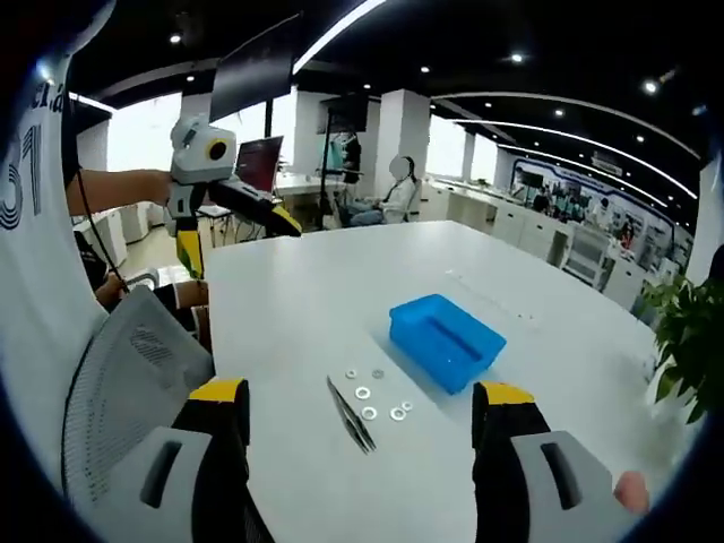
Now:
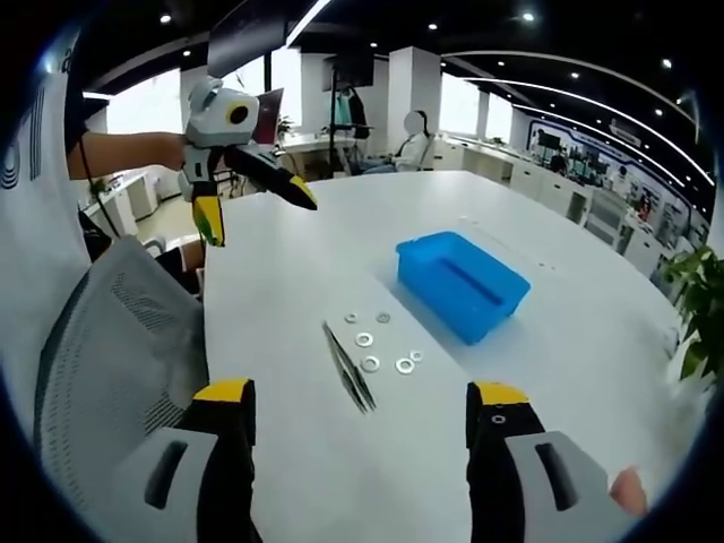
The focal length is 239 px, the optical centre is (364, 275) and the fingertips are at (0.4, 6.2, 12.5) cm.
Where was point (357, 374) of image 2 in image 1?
[359, 422]
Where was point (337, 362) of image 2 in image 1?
[341, 412]
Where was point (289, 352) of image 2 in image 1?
[298, 403]
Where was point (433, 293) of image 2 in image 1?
[421, 352]
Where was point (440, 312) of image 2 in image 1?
[427, 368]
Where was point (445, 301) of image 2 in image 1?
[431, 359]
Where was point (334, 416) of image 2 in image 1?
[339, 458]
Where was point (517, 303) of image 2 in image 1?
[494, 357]
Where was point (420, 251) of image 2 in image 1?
[409, 313]
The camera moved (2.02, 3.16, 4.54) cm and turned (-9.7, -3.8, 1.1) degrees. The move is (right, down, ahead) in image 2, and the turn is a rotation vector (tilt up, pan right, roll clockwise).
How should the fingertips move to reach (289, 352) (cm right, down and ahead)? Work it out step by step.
In image 1: (298, 403)
Lens distortion: too large to triangulate
Depth ≈ 24.4 cm
Right of the camera ≈ -8.2 cm
Down from the camera ≈ 8.4 cm
From the fingertips = (right, down, depth) − fingertips = (-8.2, 8.4, 24.4) − (0.4, 6.2, 12.5) = (-8.6, 2.2, 11.9) cm
Is that point where the fingertips would close? no
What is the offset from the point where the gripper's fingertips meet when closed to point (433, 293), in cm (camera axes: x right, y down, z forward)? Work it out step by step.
In image 1: (421, 352)
Lens distortion: too large to triangulate
Depth ≈ 29.1 cm
Right of the camera ≈ 8.8 cm
Down from the camera ≈ 2.3 cm
From the fingertips = (right, down, depth) − fingertips = (8.8, 2.3, 29.1) − (0.4, 6.2, 12.5) = (8.4, -3.9, 16.6) cm
Is that point where the fingertips would close? no
